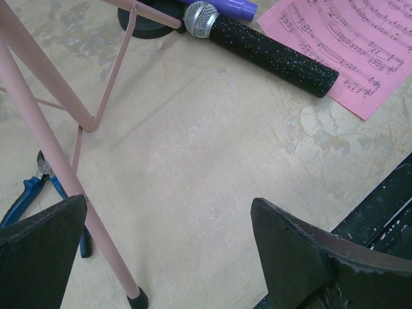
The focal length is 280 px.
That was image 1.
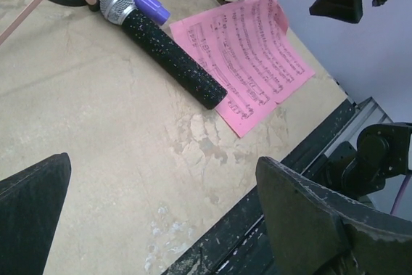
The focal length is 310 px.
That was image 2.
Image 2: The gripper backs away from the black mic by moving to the right.
